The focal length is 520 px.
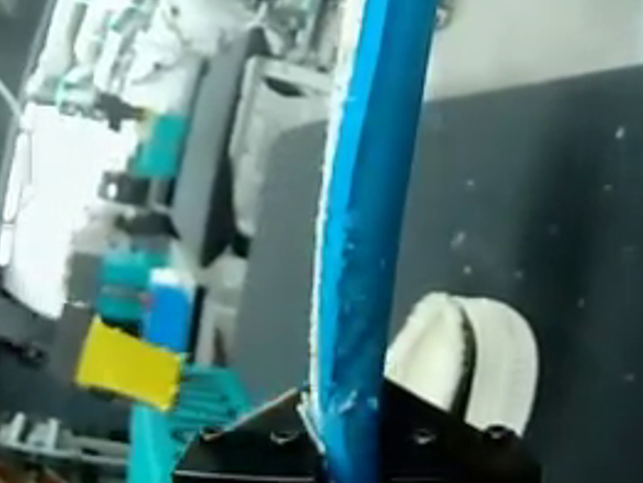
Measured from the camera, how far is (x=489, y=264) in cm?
31.2

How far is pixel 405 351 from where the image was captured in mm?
298

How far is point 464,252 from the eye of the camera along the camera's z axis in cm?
33.7

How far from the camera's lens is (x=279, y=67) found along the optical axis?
1.424 metres

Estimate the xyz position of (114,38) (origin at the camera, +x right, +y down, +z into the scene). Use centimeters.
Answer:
(-103.8, -98.0, 229.2)

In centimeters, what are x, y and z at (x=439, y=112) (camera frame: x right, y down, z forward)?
(9.3, -10.1, 39.5)

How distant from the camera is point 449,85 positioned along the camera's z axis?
168.1cm

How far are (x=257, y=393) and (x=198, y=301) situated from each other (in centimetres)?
87.2

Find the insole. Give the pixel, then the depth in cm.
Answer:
(375,87), 6.1 cm

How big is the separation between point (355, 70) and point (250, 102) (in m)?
1.373

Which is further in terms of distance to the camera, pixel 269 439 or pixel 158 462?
pixel 158 462

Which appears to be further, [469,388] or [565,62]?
[565,62]

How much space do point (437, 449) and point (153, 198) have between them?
5.097 m

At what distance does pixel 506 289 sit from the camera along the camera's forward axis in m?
0.293

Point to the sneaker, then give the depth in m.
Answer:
[466, 346], 0.251 m

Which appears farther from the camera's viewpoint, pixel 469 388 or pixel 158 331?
pixel 158 331

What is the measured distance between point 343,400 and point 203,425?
604 millimetres

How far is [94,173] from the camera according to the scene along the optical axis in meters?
4.633

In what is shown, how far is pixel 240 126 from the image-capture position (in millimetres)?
1369
